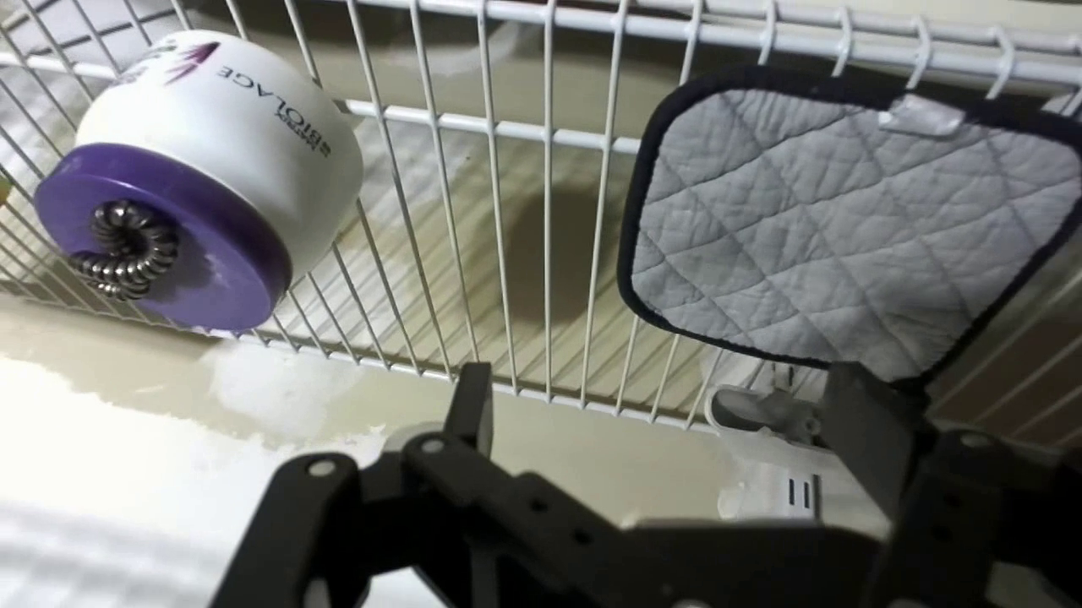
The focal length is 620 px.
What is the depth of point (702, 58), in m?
0.225
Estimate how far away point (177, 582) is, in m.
0.424
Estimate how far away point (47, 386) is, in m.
0.490
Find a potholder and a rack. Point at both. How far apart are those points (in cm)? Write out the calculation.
Potholder: pixel (845, 229), depth ≈ 25.4 cm
Rack: pixel (549, 168), depth ≈ 27.0 cm
Offset across the image ≈ 12.5 cm
Depth offset = 27.0 − 25.4 = 1.6 cm
Straight-line distance = √(offset across the image² + depth offset²) = √(12.5² + 1.6²) = 12.6 cm
